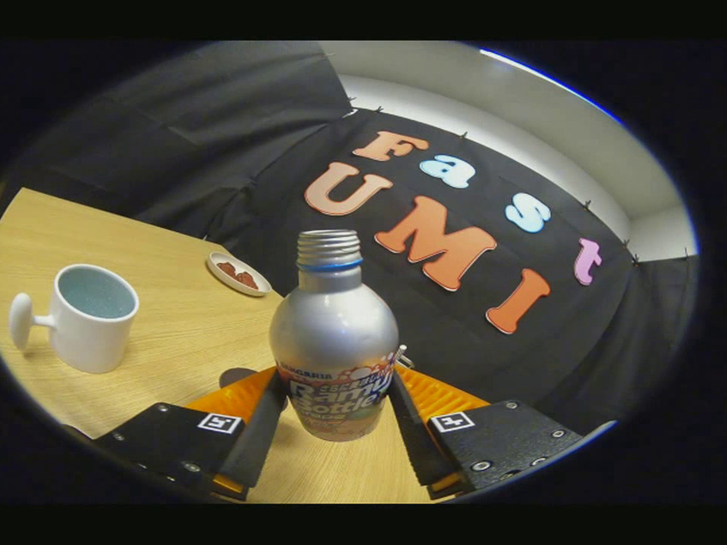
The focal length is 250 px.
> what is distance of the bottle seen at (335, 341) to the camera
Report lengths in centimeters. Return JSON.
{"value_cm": 9.9}
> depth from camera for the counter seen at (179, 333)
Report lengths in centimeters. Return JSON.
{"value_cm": 27.1}
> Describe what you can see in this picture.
A gripper with black and orange fingers holds a silver bottle over a light wooden table with a white mug and a small dish on it, in front of a black curtain with colourful letters spelling "Fast UMI".
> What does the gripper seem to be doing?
It seems to be picking up or moving a silver metal bottle over a wooden table.
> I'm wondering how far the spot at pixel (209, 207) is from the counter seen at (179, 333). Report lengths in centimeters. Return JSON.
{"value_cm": 75.2}
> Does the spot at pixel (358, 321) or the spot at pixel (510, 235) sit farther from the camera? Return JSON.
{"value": "spot at pixel (510, 235)"}
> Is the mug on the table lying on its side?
No, the mug is standing upright.
